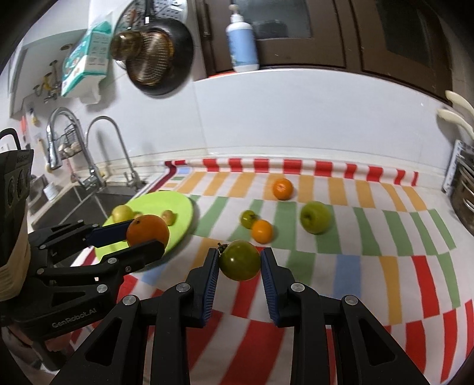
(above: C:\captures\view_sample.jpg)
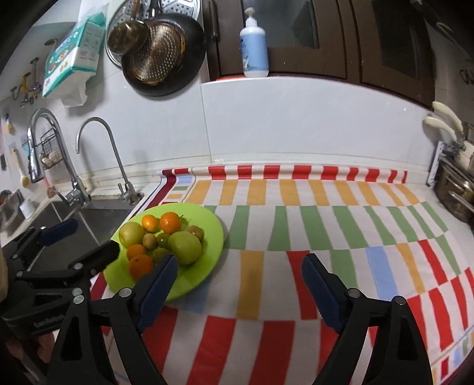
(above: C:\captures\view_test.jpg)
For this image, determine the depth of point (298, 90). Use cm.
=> 33.4 centimetres
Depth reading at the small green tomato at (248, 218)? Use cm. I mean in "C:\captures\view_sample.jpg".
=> 28.5 centimetres
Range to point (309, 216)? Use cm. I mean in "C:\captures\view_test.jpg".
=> 32.3 centimetres
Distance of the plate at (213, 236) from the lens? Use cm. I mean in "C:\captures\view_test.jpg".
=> 28.2 centimetres
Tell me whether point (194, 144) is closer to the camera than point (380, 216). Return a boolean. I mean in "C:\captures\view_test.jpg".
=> false
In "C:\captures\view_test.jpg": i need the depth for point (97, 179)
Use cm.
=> 53.1 centimetres
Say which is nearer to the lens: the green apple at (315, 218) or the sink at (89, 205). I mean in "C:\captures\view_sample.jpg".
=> the green apple
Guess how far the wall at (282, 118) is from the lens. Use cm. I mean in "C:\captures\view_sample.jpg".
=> 37.0 centimetres
